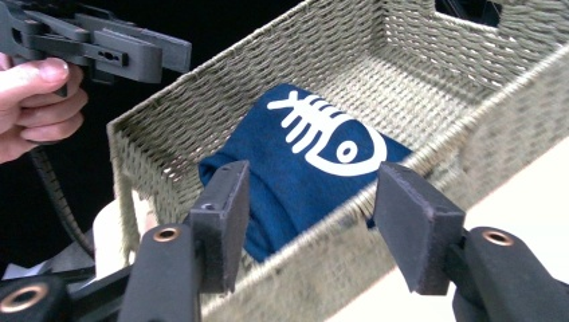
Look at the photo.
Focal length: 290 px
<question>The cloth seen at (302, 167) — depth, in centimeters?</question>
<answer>28.3 centimeters</answer>
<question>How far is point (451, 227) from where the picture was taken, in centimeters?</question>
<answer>6.3 centimeters</answer>
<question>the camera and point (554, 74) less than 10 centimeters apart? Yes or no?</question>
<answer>no</answer>
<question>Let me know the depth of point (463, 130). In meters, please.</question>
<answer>0.172 meters</answer>
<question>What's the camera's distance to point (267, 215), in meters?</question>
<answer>0.263 meters</answer>
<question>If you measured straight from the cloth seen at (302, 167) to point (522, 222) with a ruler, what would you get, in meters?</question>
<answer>0.189 meters</answer>
